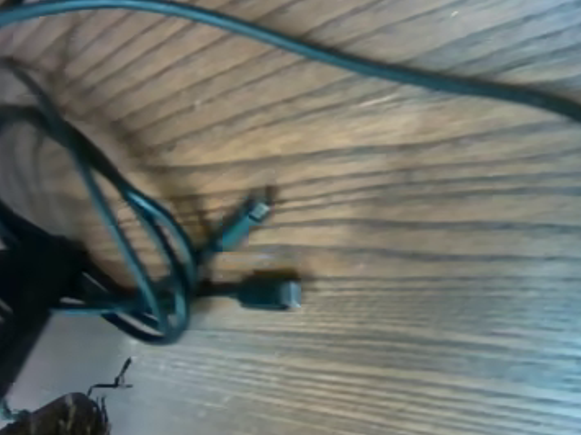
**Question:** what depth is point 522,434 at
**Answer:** 15.0 cm

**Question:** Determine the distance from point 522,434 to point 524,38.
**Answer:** 11.4 cm

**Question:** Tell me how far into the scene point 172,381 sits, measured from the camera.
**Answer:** 26.2 cm

